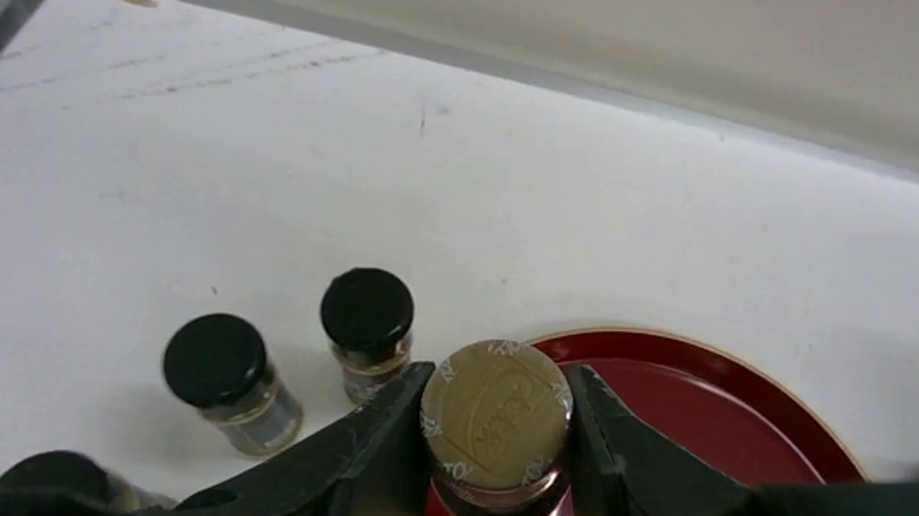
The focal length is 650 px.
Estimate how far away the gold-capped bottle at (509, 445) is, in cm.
11.6
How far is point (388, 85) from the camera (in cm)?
47.8
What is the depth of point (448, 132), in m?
0.466
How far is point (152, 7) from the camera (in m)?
0.481
